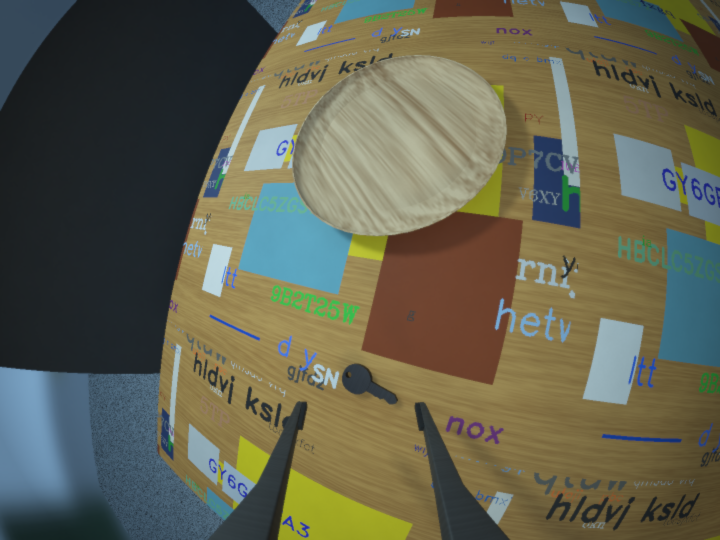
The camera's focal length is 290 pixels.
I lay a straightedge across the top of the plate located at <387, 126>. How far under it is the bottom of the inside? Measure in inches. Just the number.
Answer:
0.4
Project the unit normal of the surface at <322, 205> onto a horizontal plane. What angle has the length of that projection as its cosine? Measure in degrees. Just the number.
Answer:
67
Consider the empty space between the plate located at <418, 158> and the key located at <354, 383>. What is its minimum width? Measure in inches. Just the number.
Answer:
3.0
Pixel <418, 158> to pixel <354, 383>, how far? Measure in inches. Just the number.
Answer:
5.8
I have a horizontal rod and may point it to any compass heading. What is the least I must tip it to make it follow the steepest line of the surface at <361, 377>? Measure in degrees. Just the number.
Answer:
0
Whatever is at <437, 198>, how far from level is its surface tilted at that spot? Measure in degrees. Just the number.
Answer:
14
